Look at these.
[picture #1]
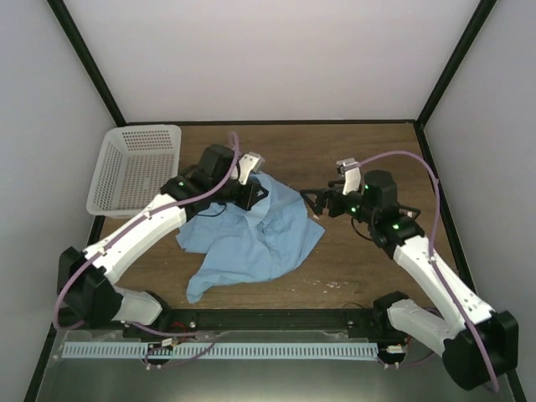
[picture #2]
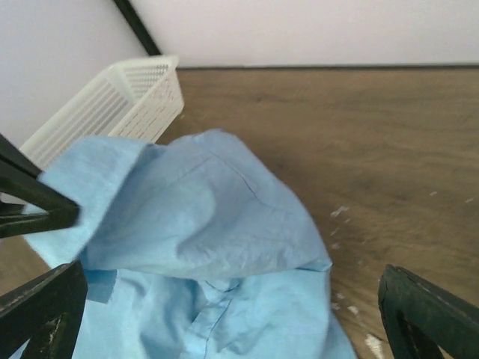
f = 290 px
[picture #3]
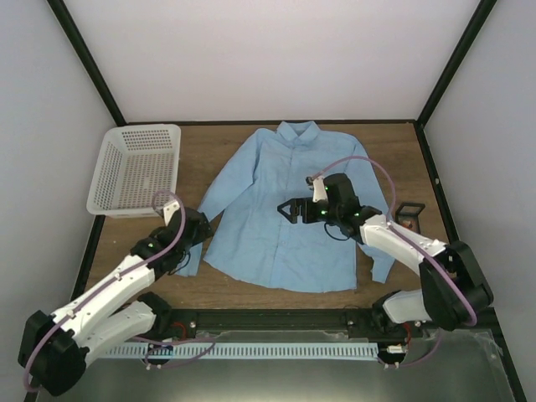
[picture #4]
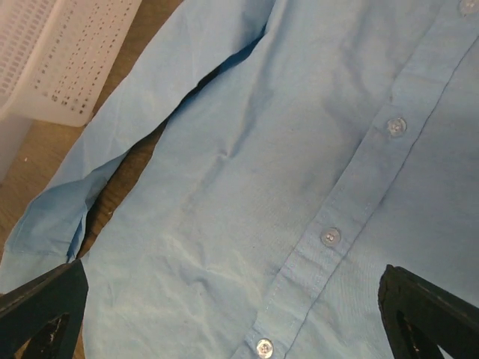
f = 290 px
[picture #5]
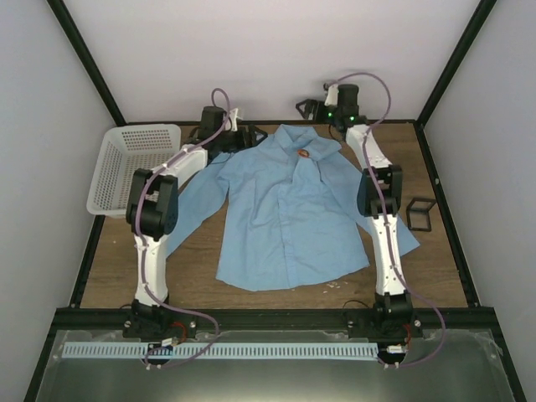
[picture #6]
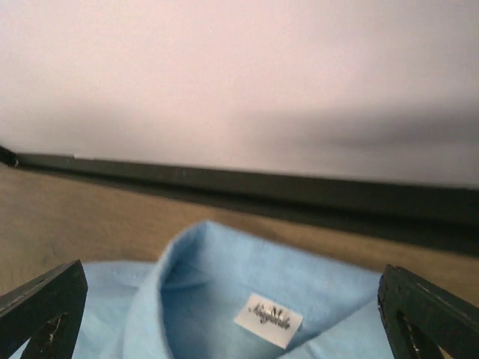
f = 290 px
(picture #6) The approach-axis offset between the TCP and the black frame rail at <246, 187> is 5.5 inches.
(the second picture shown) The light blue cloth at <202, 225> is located 5.0 inches from the end effector's fingertips.
